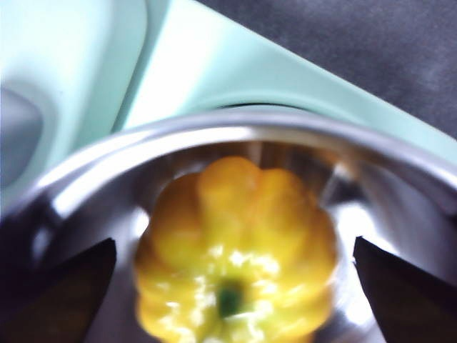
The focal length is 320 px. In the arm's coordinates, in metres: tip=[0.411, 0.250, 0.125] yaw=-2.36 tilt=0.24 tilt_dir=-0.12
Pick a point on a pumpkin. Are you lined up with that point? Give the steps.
Pumpkin: at (233, 285)
Where the gripper would land: (236, 247)
Gap right in the picture: about 0.001 m
Gap up in the picture: about -0.008 m
Picture right, in the arm's axes = (cos(yaw), sin(yaw)) = (cos(-2.36), sin(-2.36)) = (-0.710, -0.704)
Picture up, in the arm's axes = (-sin(yaw), cos(yaw)) = (0.704, -0.710)
Move = gap right * picture right + gap up * picture up = 0.001 * (-0.710, -0.704) + (-0.008) * (0.704, -0.710) = (-0.006, 0.005) m
Goal = tip + move = (0.411, 0.250) + (-0.006, 0.005) = (0.405, 0.255) m
Distance to move = sqrt((-0.006)^2 + 0.005^2) = 0.008 m
Lined up (within 0.02 m)? 0.008 < 0.02, so yes
